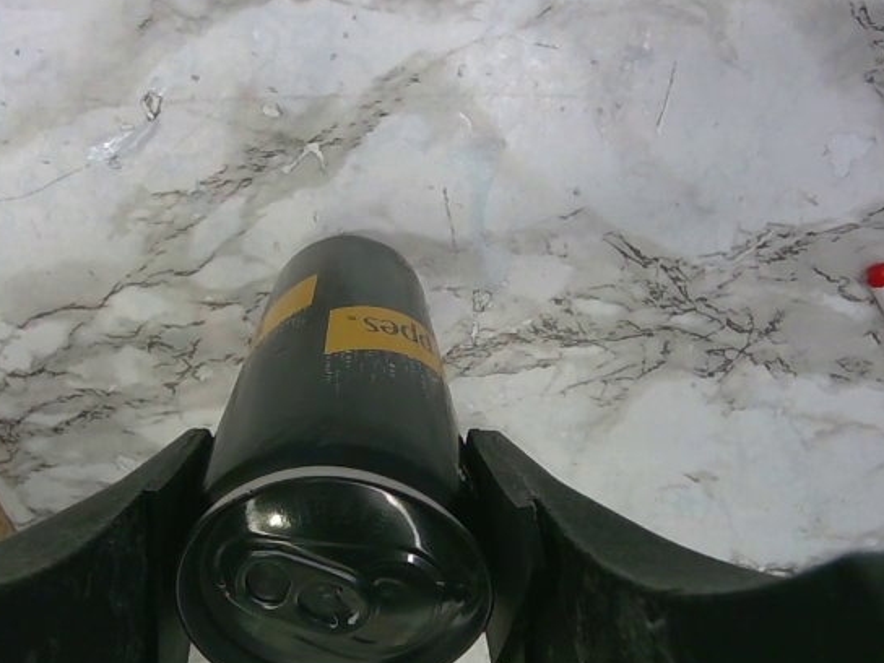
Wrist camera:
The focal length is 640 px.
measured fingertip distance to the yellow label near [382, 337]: 26 mm
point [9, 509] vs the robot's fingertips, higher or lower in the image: lower
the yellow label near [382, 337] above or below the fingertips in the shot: above
